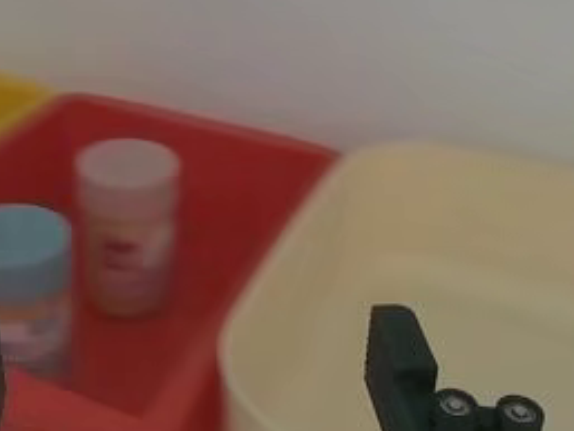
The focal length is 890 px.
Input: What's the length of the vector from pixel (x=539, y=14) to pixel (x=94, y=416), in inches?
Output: 12.8 inches
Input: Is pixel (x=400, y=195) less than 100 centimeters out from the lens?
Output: Yes
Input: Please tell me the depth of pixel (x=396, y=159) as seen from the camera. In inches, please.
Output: 19.4 inches
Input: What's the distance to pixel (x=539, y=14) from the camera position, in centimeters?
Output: 48.8 centimeters
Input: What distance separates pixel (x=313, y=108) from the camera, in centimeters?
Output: 55.1 centimeters
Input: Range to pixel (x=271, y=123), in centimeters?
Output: 56.3 centimeters
